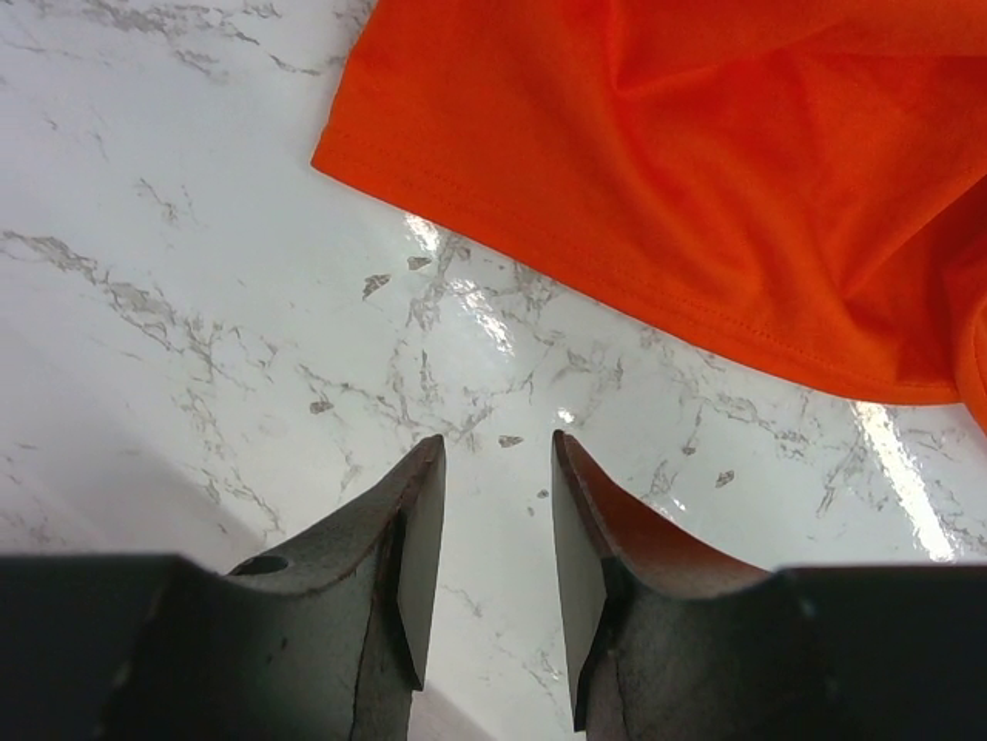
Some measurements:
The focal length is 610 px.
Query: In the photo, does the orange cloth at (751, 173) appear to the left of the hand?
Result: no
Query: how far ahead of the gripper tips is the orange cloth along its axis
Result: 112 millimetres
